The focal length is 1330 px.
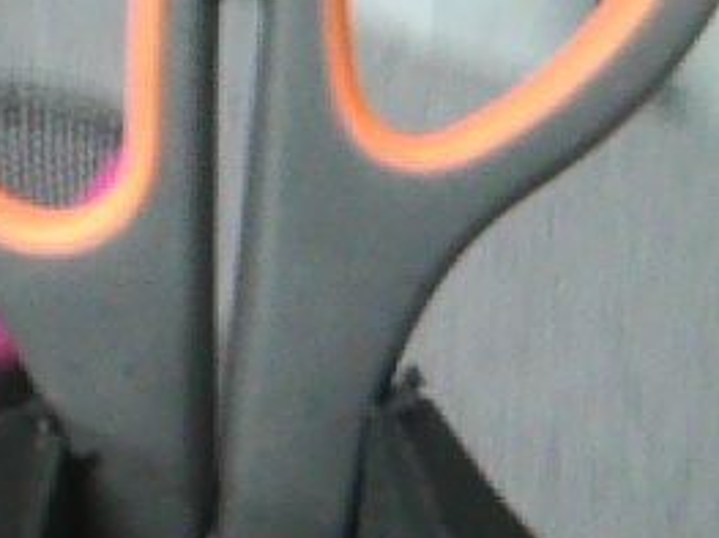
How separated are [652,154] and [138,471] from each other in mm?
396

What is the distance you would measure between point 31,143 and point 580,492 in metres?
0.17

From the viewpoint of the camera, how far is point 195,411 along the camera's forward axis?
0.12m

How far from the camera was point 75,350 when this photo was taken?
0.12 metres

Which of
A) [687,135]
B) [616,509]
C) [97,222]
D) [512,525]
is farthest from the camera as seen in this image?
[687,135]

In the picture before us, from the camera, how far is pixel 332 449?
118 millimetres

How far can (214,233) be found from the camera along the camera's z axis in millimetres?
120

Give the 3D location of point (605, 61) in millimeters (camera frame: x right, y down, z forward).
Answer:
(23, -20, 128)

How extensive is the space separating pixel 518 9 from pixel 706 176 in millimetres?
97

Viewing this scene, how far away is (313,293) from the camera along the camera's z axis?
4.78 inches

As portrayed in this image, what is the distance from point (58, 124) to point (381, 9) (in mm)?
238

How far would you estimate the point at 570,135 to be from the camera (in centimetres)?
12.8

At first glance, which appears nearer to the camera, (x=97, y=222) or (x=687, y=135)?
(x=97, y=222)

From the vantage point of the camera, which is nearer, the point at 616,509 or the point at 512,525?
the point at 512,525

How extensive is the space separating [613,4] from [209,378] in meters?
0.05

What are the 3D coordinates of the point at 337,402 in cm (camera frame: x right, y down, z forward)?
(-0.2, 1.2, 11.9)

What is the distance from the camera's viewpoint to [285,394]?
0.387 ft

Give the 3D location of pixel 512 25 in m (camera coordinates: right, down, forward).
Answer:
(0.060, -0.095, 0.526)

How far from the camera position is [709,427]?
0.40 meters

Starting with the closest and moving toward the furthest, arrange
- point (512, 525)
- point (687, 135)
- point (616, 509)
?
point (512, 525), point (616, 509), point (687, 135)

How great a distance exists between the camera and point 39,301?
0.11 meters

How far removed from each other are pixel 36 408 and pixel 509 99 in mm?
53
